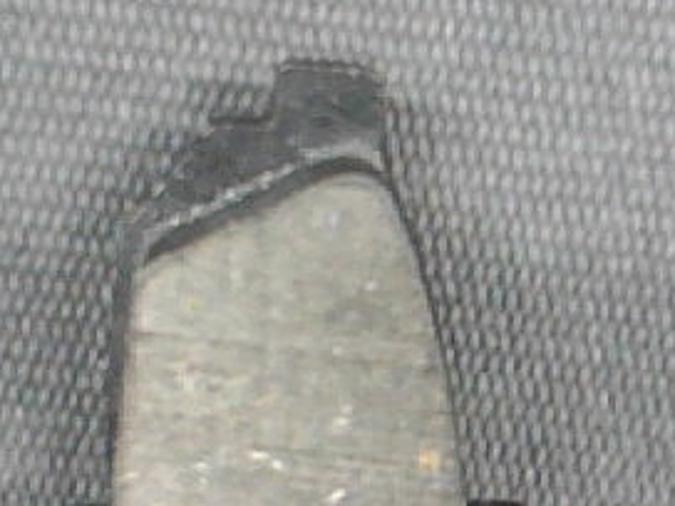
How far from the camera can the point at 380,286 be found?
11.5cm

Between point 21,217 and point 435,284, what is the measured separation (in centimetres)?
4.7

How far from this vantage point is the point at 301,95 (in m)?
0.126

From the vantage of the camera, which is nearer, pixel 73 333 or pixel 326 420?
pixel 326 420

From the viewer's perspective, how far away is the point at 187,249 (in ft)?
0.370

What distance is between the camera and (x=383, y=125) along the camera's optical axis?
0.123 m

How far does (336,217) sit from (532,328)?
0.117ft

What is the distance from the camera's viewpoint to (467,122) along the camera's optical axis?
0.442 feet

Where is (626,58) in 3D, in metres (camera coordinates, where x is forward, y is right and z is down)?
(0.135, 0.031, -0.021)

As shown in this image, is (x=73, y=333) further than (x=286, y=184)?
Yes

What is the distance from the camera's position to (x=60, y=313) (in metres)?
0.139

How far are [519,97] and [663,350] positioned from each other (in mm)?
33

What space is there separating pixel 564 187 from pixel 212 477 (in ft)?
0.172

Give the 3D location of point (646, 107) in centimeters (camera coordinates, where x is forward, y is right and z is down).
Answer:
(13.6, 3.4, -1.6)

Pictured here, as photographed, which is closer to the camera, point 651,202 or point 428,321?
point 428,321

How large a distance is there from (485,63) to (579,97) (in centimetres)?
1.1

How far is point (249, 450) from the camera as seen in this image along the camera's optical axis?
11.2cm

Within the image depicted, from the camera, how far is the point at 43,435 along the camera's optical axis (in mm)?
141

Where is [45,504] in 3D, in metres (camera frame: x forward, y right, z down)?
(0.142, -0.034, 0.030)

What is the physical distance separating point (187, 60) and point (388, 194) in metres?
0.032

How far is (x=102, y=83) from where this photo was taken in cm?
13.5
